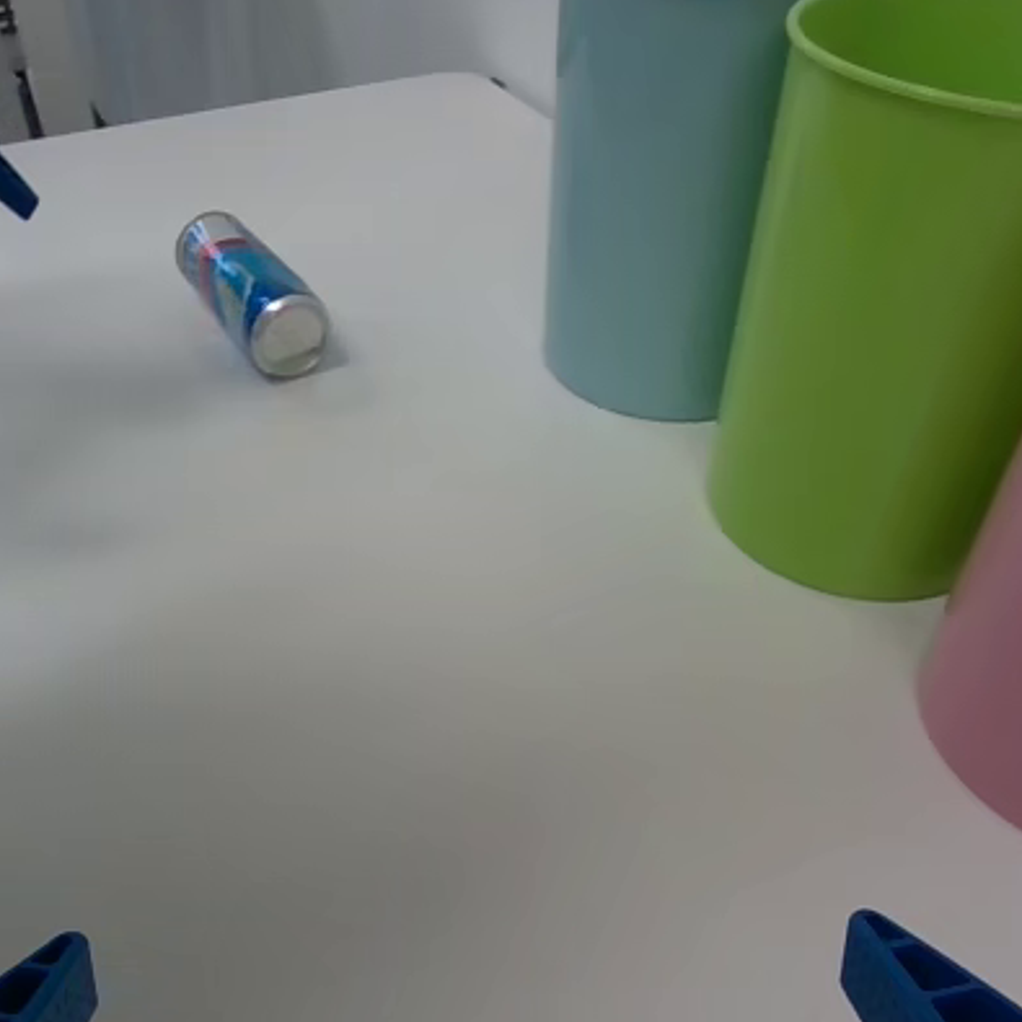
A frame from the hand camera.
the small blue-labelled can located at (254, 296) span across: 52 mm
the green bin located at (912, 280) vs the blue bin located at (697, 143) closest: The green bin
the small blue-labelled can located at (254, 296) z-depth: 562 mm
